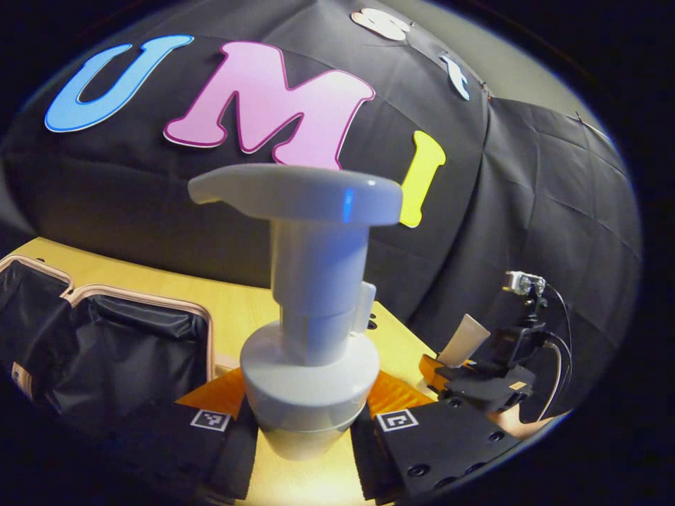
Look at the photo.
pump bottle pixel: (307,308)
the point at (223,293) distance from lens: 45.7 cm
